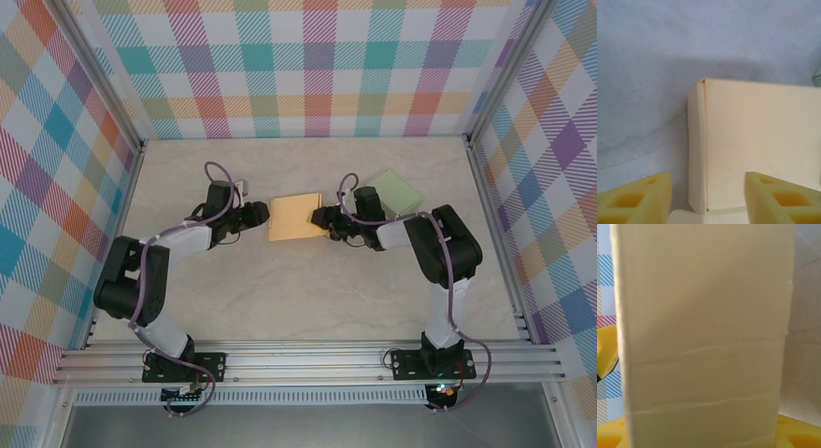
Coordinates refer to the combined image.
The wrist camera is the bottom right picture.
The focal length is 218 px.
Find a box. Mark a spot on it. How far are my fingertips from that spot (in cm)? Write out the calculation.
Where the fingertips would meet: at (702, 421), depth ≈ 9.3 cm
Box: at (702, 327), depth ≈ 6.0 cm
Forward = object depth - fingertip depth = 6.0 - 9.3 = -3.3 cm
Right of the fingertips ≈ -0.1 cm
Down from the fingertips ≈ -3.8 cm
Total distance = sqrt(forward^2 + right^2 + down^2) = sqrt((-3.3)^2 + (-0.1)^2 + (-3.8)^2) = 5.0 cm
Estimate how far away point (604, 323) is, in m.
0.648
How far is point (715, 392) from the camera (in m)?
0.063
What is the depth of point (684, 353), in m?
0.060
